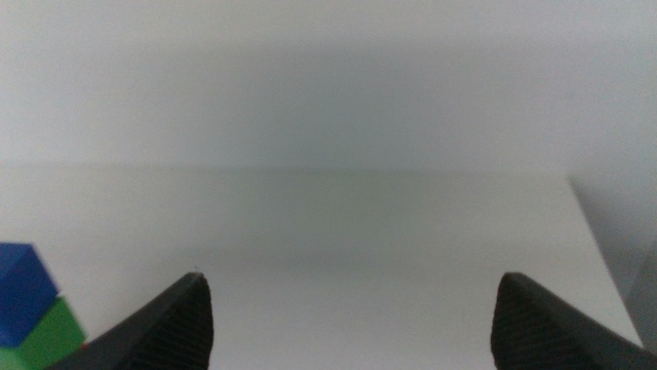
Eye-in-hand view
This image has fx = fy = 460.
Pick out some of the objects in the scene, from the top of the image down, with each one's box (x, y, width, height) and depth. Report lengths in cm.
1. blue block: [0, 243, 57, 104]; 32.3 cm
2. green block: [0, 297, 84, 73]; 34.9 cm

